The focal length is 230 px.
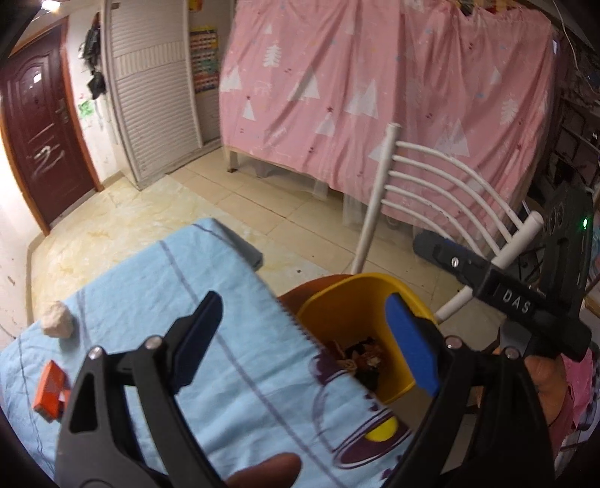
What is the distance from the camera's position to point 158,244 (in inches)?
11.16

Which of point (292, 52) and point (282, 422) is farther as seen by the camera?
point (292, 52)

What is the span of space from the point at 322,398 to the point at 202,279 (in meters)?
0.185

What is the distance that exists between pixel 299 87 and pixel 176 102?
1222mm

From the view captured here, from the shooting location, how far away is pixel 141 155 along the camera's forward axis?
1555 mm

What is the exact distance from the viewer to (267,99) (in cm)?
127.3

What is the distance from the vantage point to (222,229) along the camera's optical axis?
31.3cm

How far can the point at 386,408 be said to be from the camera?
0.160m

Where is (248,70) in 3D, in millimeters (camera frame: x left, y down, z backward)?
(368, -1117, -1219)

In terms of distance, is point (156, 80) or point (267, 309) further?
point (156, 80)

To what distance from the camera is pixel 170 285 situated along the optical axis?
24.2cm

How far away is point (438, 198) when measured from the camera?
3.408 feet

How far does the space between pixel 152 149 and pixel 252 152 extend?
0.991 m

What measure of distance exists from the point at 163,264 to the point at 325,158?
1166 mm

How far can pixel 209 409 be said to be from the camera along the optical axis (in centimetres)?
15.1

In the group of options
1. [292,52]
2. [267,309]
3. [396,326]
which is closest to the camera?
[396,326]

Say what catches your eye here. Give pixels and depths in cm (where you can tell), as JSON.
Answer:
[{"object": "pink tree-print curtain", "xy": [375, 86], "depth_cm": 95.3}, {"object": "yellow bin", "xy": [349, 312], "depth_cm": 44.9}, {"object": "slatted wardrobe", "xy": [154, 98], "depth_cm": 136.5}, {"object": "orange-red packet", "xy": [51, 390]}, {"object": "crumpled white wad", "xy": [56, 321]}, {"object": "brown door", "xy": [38, 124]}]

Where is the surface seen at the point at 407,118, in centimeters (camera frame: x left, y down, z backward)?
(-51.9, -59.1, -95.9)
